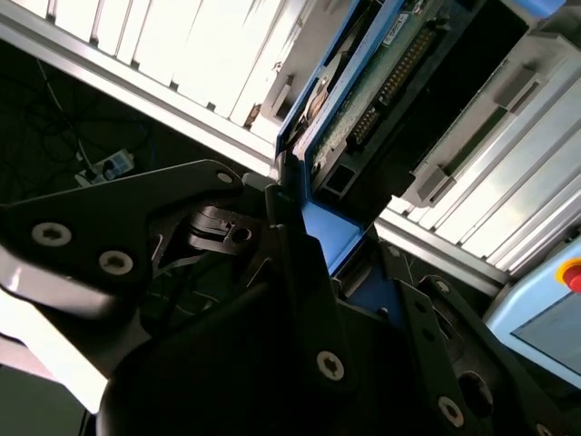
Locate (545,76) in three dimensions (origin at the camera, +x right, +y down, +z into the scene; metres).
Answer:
(0.220, -0.120, 0.305)

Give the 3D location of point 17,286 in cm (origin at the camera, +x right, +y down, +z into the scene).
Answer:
(-4.9, 1.3, 6.4)

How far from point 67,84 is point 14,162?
1.259 ft

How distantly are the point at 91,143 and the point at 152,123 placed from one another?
0.241m

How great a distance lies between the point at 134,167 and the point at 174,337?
1357mm

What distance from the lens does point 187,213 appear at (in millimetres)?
97

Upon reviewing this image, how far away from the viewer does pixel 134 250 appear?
2.86 inches

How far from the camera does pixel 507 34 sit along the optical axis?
3.97 inches

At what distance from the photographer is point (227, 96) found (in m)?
0.350

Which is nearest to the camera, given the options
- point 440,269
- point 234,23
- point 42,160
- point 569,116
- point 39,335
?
point 39,335

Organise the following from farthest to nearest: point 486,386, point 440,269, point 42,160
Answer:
point 42,160, point 440,269, point 486,386

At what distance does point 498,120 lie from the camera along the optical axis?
0.328 m

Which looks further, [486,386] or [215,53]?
[215,53]

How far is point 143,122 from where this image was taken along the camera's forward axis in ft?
3.993

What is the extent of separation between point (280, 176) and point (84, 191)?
0.250 ft

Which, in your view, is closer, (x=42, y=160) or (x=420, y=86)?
(x=420, y=86)

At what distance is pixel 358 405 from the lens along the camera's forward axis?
0.068 meters

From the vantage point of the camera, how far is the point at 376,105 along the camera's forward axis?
118 mm

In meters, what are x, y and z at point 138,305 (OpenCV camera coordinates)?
(-0.030, 0.018, 0.070)

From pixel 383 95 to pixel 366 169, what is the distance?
0.025 metres

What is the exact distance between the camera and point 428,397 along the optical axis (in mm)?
70

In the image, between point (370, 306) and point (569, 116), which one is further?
point (569, 116)
